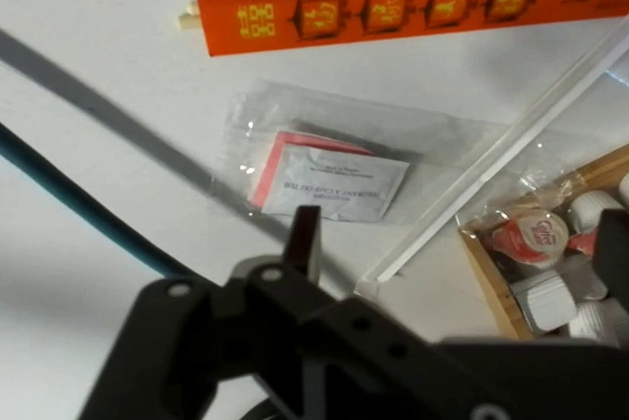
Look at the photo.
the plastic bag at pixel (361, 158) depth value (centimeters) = 24.7
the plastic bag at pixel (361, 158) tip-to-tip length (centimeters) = 12.0
